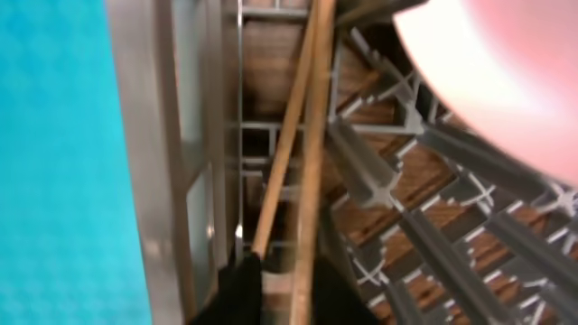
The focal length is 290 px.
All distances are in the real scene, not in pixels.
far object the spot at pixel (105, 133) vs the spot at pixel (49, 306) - The spot at pixel (49, 306)
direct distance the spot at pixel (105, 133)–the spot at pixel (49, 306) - 14 cm
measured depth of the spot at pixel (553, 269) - 13 cm
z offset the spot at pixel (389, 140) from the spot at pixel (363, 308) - 10 cm
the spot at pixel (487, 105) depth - 8 cm
